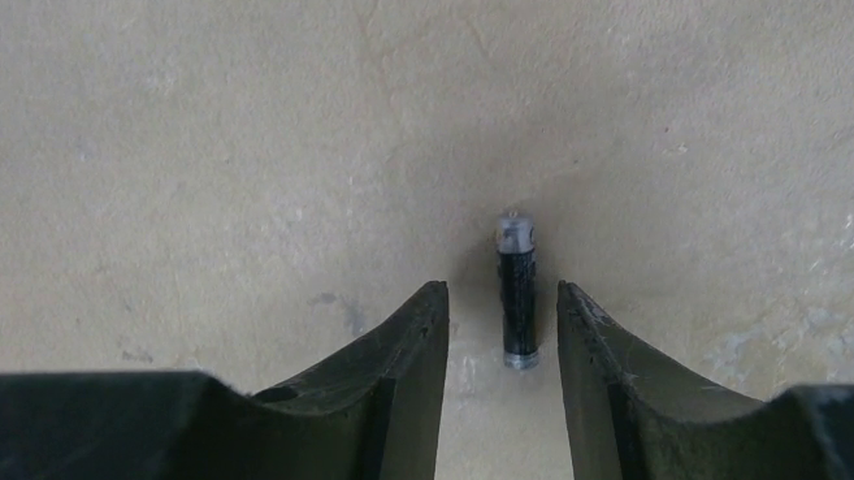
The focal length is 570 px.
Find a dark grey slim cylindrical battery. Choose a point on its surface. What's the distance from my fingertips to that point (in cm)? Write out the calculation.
Where the fingertips would meet: pixel (502, 297), depth ≈ 14.8 cm
Dark grey slim cylindrical battery: pixel (516, 225), depth ≈ 15.1 cm
Forward = object depth - fingertip depth = 15.1 - 14.8 = 0.3 cm
Right of the fingertips ≈ 0.4 cm
Down from the fingertips ≈ -1.9 cm
Straight-line distance = √(forward² + right² + down²) = √(0.3² + 0.4² + (-1.9)²) = 2.0 cm
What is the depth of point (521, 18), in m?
0.14
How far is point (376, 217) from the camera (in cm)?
15.6
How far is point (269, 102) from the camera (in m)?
0.15
